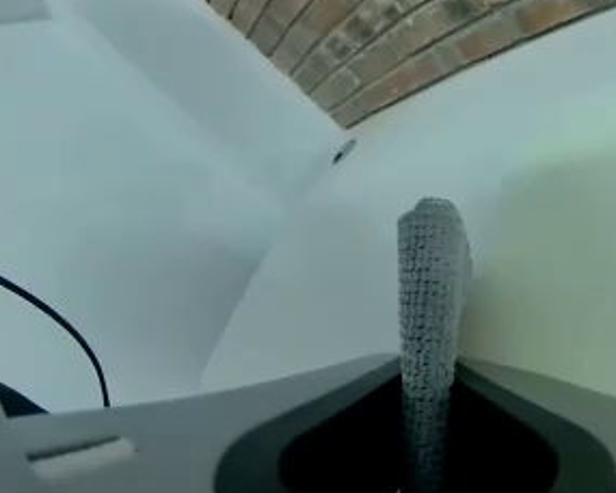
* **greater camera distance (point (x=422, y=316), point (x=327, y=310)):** Point (x=327, y=310)
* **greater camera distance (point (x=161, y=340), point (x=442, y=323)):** Point (x=161, y=340)
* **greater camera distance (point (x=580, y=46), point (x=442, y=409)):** Point (x=580, y=46)
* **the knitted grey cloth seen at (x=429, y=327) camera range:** 7.9 centimetres
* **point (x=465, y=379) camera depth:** 7.2 centimetres
